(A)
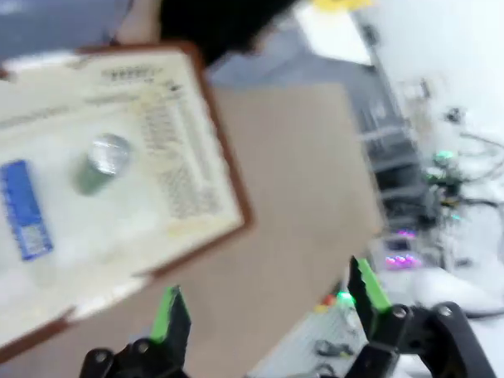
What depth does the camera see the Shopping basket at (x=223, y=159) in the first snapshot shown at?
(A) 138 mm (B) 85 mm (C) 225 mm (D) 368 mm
D
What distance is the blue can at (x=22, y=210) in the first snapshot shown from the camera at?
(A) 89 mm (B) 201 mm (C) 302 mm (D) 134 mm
C
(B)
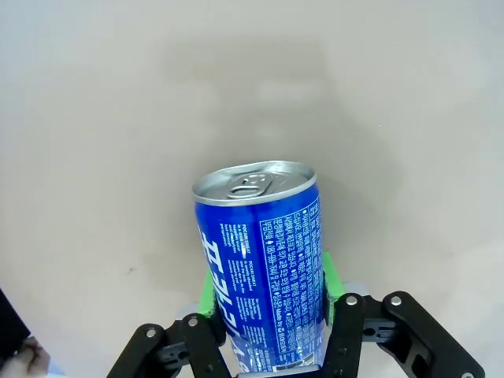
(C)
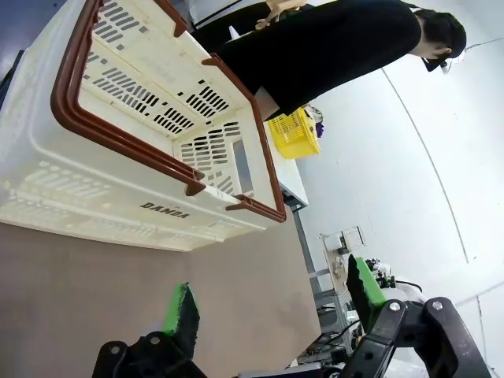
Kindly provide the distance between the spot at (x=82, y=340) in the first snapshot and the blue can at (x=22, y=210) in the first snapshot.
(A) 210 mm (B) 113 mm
A
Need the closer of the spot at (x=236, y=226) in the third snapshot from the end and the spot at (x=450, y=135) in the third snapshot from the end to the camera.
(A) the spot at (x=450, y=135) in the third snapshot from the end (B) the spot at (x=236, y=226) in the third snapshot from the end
B
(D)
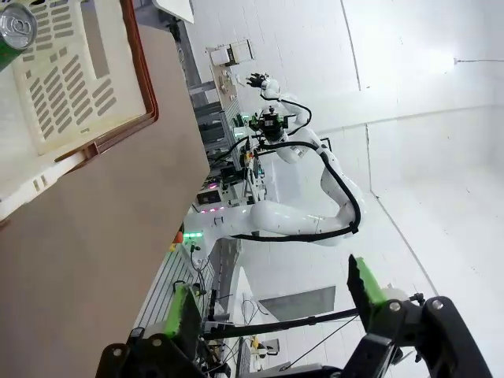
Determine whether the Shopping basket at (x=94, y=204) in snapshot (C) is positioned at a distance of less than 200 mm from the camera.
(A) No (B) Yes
A
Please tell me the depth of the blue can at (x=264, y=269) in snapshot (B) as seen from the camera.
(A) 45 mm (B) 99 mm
B
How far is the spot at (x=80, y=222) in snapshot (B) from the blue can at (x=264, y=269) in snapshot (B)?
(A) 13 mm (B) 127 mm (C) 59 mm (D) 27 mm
B
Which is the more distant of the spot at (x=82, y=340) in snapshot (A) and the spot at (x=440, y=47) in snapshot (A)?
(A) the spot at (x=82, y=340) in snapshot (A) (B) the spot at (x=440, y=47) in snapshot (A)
B
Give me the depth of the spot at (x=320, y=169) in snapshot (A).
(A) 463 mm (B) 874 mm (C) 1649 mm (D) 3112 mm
B
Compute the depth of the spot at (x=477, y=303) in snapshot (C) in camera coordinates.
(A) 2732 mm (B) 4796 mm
A
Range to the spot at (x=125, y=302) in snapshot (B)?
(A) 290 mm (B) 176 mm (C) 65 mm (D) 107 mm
B
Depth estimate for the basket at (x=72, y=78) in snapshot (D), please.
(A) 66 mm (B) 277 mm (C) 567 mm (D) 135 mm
B
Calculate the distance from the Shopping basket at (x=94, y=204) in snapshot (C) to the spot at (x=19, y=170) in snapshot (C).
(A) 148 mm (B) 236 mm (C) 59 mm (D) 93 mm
D
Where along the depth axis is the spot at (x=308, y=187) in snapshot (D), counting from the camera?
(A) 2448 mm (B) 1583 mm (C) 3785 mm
C
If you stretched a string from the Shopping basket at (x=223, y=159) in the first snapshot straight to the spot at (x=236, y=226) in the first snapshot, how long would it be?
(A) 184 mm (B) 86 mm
B
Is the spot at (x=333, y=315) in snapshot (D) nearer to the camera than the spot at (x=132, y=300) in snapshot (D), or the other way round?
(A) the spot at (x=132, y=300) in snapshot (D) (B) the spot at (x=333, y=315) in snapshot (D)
A
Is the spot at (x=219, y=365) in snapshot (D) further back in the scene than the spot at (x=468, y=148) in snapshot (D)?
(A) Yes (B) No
B
